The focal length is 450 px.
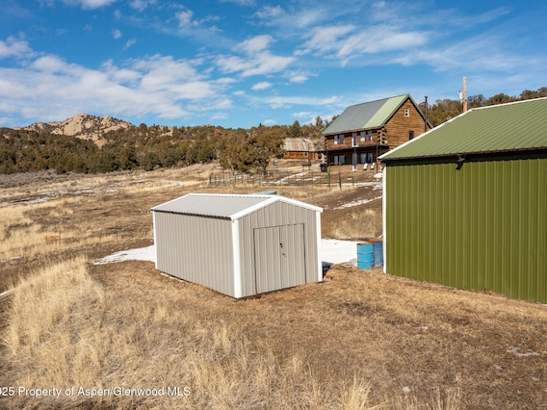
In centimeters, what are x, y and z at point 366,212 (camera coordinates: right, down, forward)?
(527, 41, 2535)

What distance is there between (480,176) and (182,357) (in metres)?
8.89

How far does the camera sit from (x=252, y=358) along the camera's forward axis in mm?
8430

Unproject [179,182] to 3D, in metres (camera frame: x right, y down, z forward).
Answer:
(-10.98, -2.65, 53.07)

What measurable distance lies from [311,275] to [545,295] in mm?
6318

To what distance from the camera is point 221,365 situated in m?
8.17

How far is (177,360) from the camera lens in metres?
8.51

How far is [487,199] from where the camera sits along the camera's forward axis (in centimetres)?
1190

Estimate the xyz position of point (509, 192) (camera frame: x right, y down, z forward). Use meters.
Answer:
(6.07, -0.31, 11.38)

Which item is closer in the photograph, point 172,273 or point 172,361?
point 172,361

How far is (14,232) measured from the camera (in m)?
27.0

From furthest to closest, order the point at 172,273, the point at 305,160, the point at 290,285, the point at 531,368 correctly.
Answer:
the point at 305,160, the point at 172,273, the point at 290,285, the point at 531,368

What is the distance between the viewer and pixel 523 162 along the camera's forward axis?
11028mm

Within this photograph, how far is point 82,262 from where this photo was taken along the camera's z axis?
17986mm

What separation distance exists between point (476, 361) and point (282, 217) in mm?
6891

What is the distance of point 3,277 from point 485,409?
1684cm

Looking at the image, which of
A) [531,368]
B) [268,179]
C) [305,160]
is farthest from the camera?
[305,160]

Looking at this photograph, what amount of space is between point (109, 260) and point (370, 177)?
27.3m

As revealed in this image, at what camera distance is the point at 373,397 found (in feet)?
22.2

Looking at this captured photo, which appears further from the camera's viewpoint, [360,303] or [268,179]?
[268,179]

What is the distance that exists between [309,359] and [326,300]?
381cm

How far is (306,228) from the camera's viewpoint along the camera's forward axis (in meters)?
13.9
